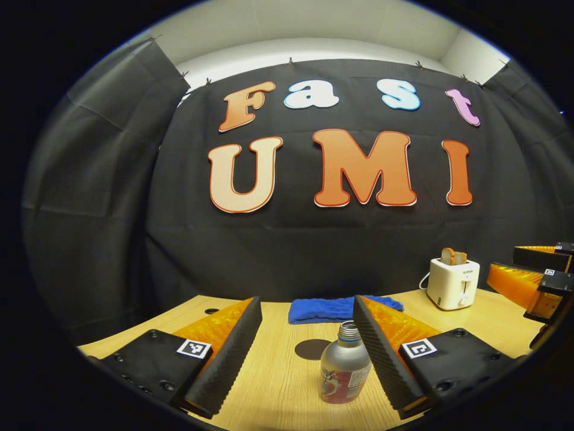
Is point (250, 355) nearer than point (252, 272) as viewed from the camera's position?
Yes

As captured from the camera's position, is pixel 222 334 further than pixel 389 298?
No

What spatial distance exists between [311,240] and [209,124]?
2.433 feet

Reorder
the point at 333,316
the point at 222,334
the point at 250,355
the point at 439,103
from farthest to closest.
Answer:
the point at 439,103
the point at 333,316
the point at 250,355
the point at 222,334

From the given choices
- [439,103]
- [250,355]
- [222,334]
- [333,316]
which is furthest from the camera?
[439,103]

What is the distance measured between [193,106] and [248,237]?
33.49 inches

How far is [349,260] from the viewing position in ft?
1.99

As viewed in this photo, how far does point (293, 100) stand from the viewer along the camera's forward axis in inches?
26.81

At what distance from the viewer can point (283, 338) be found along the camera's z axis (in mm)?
393

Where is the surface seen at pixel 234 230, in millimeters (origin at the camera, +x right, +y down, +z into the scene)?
(-188, 59, 665)

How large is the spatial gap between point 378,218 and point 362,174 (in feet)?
0.59

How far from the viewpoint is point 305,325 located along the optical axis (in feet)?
1.51

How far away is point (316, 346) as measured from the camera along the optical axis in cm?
34.5

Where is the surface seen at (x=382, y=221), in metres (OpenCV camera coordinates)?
(0.325, 0.023, 0.591)

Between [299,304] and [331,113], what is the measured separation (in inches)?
31.69

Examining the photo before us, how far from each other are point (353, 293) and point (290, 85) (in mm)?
1034

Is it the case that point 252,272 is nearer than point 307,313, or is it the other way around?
point 307,313

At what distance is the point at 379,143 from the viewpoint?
0.59 metres

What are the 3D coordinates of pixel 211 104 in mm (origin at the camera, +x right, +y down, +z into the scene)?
(-395, -635, 764)

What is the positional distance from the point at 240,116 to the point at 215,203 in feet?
1.48

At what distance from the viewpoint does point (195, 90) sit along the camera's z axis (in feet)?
2.63

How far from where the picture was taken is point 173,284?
2.289 feet

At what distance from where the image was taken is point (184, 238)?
69.4cm
